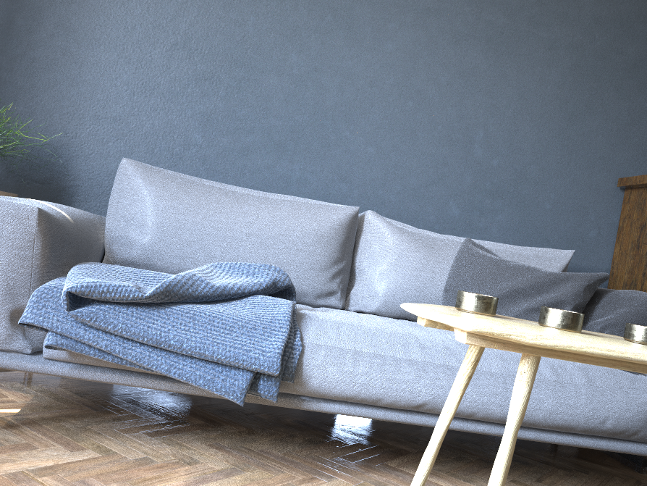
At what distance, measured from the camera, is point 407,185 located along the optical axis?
267 centimetres

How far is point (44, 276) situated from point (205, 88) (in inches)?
45.7

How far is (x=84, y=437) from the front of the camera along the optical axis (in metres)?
1.72

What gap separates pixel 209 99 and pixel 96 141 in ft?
1.50

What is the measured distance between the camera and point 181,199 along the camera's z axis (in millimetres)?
2149

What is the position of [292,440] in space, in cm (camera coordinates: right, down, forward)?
(-10, 63, 203)

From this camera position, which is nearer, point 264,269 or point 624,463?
point 264,269

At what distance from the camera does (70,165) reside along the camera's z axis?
243 cm

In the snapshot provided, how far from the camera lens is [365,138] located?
2.64m

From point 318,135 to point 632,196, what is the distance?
4.58 feet

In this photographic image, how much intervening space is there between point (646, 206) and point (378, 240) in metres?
1.21

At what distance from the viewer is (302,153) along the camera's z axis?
2.59 meters

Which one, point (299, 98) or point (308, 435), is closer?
point (308, 435)

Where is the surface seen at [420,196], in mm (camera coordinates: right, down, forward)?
(405, -194, 2684)

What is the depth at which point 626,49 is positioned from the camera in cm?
285

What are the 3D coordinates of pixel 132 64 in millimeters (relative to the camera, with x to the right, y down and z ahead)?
(-729, -683, 2470)

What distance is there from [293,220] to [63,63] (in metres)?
1.07

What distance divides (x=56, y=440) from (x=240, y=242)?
82 centimetres

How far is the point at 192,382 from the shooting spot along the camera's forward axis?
150 cm

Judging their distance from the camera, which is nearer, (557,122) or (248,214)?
(248,214)

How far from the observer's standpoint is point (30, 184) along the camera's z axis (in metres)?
2.41

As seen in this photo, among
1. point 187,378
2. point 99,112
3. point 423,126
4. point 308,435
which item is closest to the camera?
point 187,378

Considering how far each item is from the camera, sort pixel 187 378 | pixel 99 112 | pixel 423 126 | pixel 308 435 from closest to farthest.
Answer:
1. pixel 187 378
2. pixel 308 435
3. pixel 99 112
4. pixel 423 126
